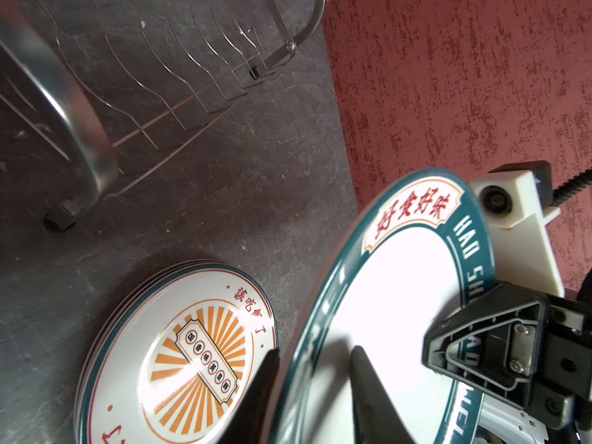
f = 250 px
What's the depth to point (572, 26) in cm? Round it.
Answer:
Roughly 41 centimetres.
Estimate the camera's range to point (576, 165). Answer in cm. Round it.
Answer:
Approximately 43 centimetres.
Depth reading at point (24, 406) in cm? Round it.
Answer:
It's roughly 18 centimetres from the lens.
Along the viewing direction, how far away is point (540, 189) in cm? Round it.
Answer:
Point (540, 189) sits about 15 centimetres away.
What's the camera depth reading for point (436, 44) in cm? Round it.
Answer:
54 centimetres or so.
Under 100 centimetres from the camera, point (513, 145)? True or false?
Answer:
true
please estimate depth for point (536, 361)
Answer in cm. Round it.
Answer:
I'd estimate 14 centimetres.
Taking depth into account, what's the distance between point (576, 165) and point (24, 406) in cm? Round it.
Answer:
About 79 centimetres.
